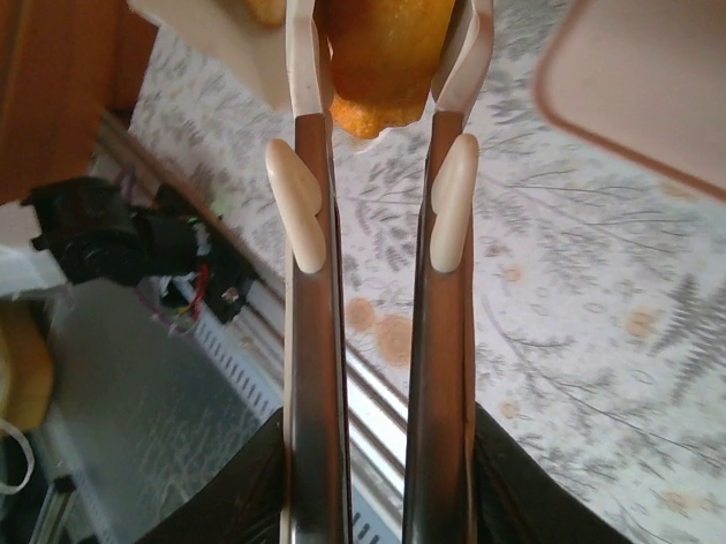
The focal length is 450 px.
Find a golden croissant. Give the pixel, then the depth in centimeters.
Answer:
(382, 53), 11.8 centimeters

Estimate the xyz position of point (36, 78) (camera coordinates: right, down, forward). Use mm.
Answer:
(-418, -247, 574)

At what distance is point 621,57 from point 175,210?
0.45m

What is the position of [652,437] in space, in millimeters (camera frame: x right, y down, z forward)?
(159, 91, 242)

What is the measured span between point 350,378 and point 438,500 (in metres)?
0.30

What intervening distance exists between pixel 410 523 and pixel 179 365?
0.50 metres

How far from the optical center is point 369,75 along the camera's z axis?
12.4 centimetres

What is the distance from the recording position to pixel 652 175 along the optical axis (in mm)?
244

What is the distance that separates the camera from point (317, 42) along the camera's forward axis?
10.4 cm

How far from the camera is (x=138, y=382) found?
1.858 ft

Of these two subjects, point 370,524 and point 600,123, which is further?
point 370,524

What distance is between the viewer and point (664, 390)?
0.786 ft

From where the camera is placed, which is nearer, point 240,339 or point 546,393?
point 546,393

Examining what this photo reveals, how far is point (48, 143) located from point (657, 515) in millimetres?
782

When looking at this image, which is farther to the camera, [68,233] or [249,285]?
[249,285]

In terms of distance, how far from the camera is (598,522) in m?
0.05

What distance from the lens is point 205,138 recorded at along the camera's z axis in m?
0.50

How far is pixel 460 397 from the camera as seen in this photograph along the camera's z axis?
0.08m
